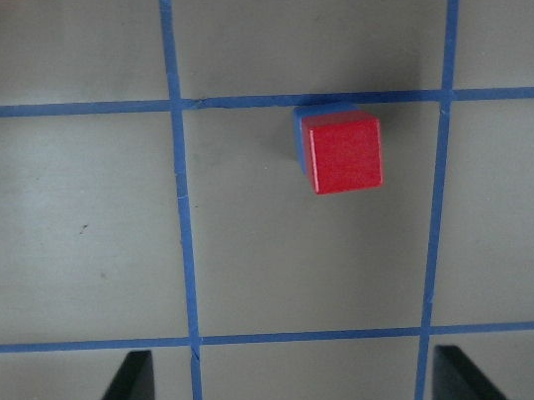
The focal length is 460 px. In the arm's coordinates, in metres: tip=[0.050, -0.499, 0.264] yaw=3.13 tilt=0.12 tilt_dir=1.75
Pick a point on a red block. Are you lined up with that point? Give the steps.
Red block: pixel (343, 140)
Where the gripper would land: (262, 188)
Offset right in the picture ~ 0.053 m
Offset up in the picture ~ 0.055 m
Picture right, in the arm's axes = (cos(yaw), sin(yaw)) = (cos(3.13), sin(3.13)) = (-1.000, 0.012)
Picture up, in the arm's axes = (-sin(yaw), cos(yaw)) = (-0.012, -1.000)
Move = offset right * picture right + offset up * picture up = 0.053 * (-1.000, 0.012) + 0.055 * (-0.012, -1.000) = (-0.054, -0.054) m
Target = tip + move = (0.050, -0.499) + (-0.054, -0.054) = (-0.004, -0.553) m
Distance to move = sqrt((-0.054)**2 + (-0.054)**2) = 0.076 m
Lined up (within 0.02 m)? 0.076 >= 0.02, so no
